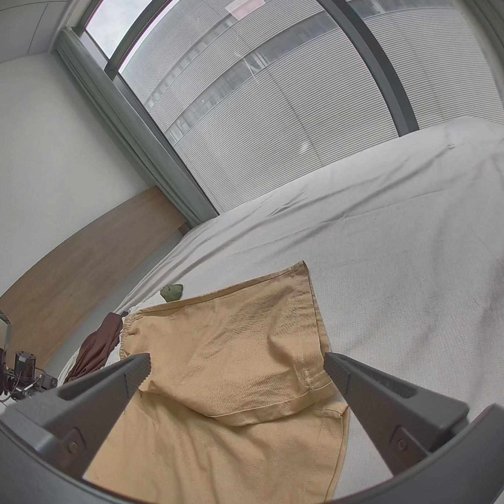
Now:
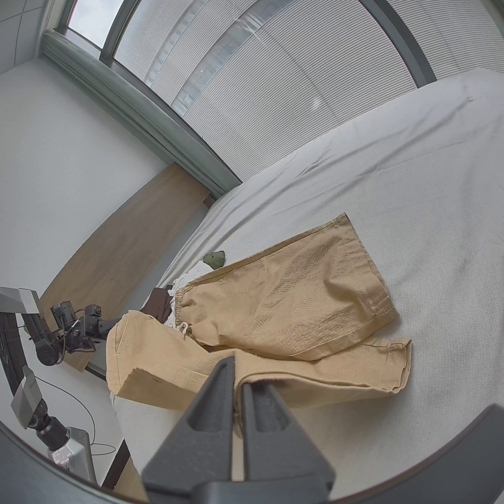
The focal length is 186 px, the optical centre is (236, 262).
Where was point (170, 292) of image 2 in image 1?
[123, 319]
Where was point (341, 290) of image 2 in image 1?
[279, 352]
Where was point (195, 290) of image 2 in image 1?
[145, 320]
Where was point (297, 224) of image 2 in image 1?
[255, 266]
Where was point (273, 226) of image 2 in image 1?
[233, 265]
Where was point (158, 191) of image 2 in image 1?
[133, 212]
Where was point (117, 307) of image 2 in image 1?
[72, 326]
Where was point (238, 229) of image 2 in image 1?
[201, 263]
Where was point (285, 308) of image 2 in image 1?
[220, 362]
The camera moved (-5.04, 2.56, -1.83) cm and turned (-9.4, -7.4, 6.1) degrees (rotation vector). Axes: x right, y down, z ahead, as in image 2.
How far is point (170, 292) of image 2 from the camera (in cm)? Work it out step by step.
In image 1: (123, 319)
Lens distortion: too large to triangulate
Depth by eye: about 68.7 cm
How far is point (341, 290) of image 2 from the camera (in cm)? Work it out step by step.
In image 1: (279, 352)
Lens distortion: too large to triangulate
Depth by eye: about 22.3 cm
